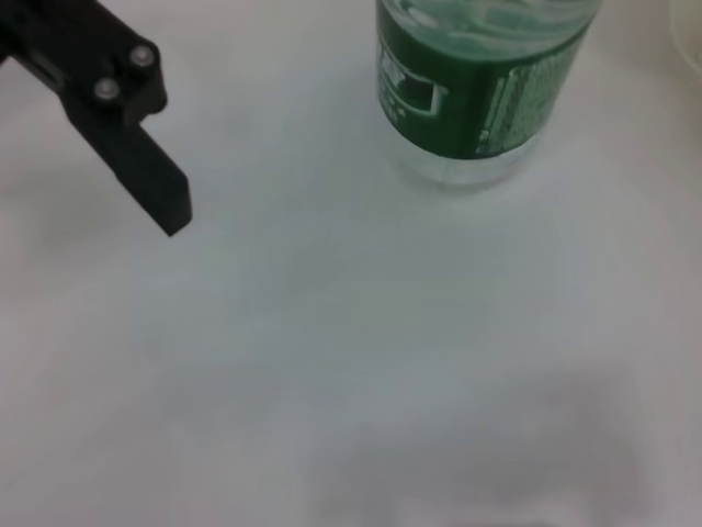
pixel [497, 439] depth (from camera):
21 cm.
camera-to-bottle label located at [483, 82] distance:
17 cm.
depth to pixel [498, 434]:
21 cm.
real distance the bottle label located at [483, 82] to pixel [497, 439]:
11 cm.
